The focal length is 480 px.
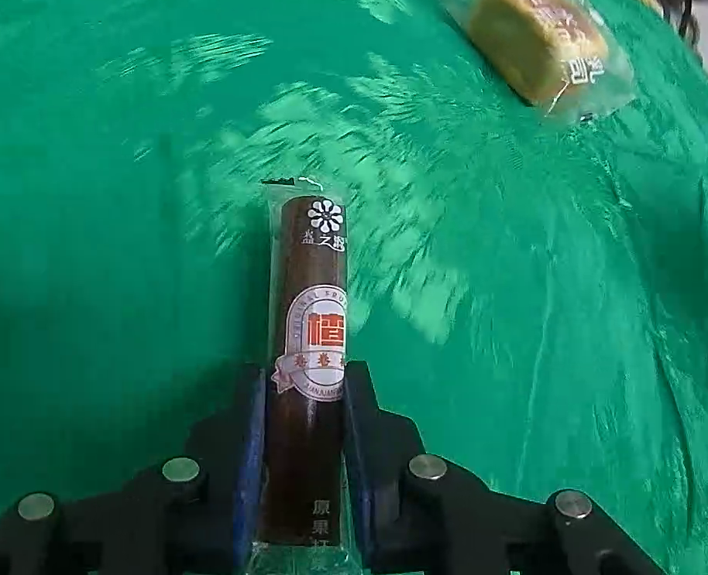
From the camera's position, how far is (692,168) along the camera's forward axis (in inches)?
12.91

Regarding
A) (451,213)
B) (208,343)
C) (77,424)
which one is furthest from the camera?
(451,213)

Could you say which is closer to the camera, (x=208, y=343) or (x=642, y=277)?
(x=208, y=343)

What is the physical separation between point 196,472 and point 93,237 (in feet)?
0.312

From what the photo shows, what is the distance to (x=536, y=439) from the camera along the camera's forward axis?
168 mm

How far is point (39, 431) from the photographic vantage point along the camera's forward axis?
0.109m

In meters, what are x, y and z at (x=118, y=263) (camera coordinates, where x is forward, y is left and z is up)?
(0.137, 0.073, 0.007)

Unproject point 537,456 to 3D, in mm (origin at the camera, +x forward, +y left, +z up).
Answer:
(165, -71, -65)

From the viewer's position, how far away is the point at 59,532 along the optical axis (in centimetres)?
6.0

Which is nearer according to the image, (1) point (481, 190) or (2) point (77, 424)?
(2) point (77, 424)

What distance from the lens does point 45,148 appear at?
140mm

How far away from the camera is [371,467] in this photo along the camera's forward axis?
0.086 m

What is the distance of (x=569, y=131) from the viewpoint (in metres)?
0.260

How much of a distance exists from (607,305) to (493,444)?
10.1 centimetres

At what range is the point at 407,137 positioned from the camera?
20.3 cm

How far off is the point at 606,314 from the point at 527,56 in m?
0.143

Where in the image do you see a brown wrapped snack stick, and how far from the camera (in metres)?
(307,343), 0.118 metres

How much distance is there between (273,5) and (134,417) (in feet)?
0.668
